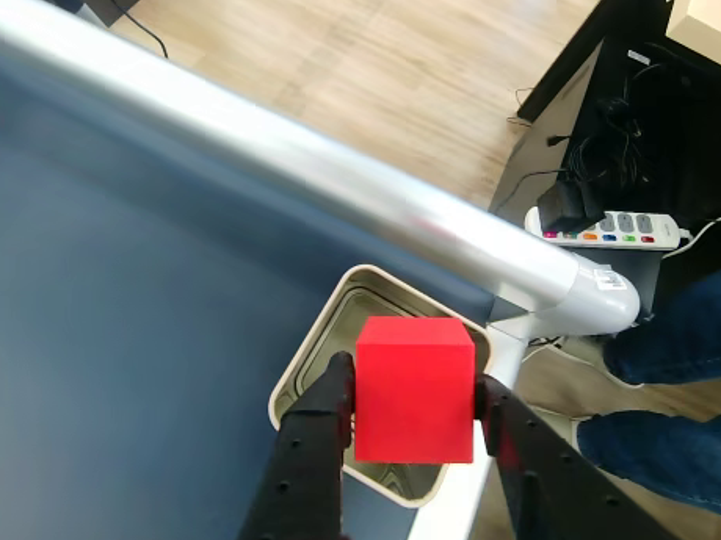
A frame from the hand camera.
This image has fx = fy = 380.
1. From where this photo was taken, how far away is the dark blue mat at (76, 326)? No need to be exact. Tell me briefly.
Close to 22 cm.
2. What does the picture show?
A black gripper holds a red block above an open container on a dark blue surface edged by a silver rail, with a wood-look floor, a power strip and someone's legs in jeans beyond it.
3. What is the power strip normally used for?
It is used to plug several electrical devices into one outlet.
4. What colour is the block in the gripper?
The block is red.
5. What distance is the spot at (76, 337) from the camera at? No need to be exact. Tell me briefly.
Approximately 22 cm.
